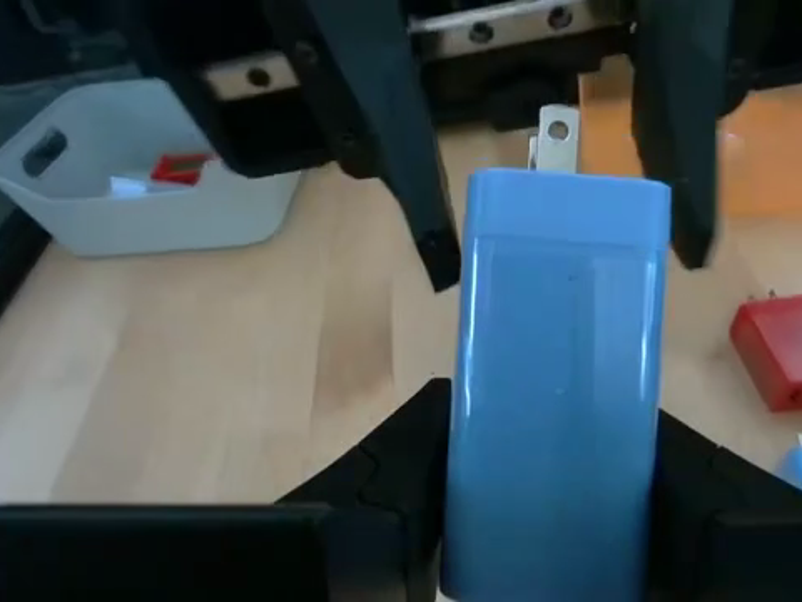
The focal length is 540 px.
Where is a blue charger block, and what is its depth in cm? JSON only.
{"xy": [567, 231], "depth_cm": 6.9}
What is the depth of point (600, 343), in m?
0.068
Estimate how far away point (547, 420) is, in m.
0.068
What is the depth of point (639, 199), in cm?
6.9
